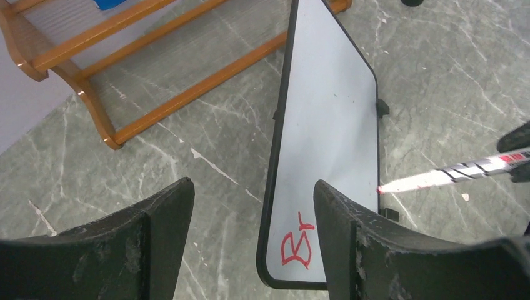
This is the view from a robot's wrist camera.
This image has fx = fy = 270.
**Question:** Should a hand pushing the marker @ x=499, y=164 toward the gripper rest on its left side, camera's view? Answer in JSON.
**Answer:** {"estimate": "no"}

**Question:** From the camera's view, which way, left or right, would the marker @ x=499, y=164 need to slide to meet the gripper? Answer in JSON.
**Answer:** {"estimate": "left"}

